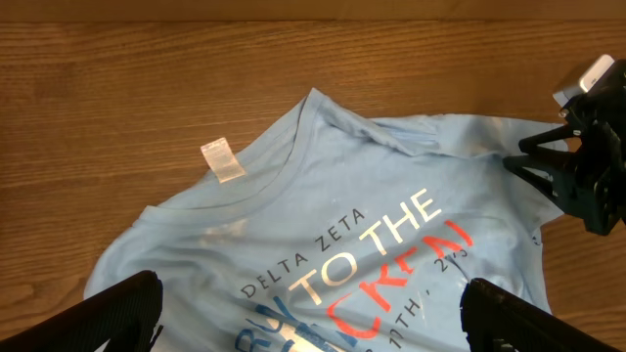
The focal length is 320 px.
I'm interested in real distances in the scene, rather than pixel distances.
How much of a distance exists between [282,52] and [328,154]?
129 mm

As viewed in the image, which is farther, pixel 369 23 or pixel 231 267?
pixel 369 23

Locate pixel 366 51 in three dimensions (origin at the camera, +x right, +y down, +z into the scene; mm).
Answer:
(63, -151, 380)

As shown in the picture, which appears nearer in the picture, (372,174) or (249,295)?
(249,295)

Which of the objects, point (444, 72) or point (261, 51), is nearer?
point (261, 51)

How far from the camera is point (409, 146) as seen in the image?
361 mm

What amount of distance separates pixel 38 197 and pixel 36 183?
0.52 inches

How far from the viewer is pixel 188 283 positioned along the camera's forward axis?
11.59 inches

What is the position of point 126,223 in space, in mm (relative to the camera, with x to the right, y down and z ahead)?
(-176, 44, 297)

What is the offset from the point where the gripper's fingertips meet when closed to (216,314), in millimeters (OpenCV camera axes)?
(-89, 94, 199)

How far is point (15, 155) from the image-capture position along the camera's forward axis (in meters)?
0.291

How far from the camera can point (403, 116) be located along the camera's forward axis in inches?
14.62

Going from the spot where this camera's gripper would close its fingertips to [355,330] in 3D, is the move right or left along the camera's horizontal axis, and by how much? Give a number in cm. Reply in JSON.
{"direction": "right", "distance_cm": 4.2}

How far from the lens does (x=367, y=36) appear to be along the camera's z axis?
384mm

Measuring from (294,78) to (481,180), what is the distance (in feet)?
0.802

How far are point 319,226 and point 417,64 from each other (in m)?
0.234

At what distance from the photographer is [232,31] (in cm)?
35.5

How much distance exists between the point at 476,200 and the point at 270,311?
25.4 cm

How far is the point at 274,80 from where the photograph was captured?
35.2 centimetres

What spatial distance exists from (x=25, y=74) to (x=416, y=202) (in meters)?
0.416

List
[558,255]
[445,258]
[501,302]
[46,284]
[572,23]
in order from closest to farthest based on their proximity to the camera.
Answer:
[501,302]
[46,284]
[445,258]
[558,255]
[572,23]

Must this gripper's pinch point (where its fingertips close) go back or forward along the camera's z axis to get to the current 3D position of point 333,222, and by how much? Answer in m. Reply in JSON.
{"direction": "forward", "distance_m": 0.233}

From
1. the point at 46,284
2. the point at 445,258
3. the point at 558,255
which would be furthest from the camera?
the point at 558,255

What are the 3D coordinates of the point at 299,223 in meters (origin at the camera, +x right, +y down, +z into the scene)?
(-0.014, 0.047, 0.322)

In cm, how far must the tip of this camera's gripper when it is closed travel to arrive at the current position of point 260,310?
22.8

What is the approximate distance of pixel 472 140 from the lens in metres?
0.374

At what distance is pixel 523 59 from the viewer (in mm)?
421
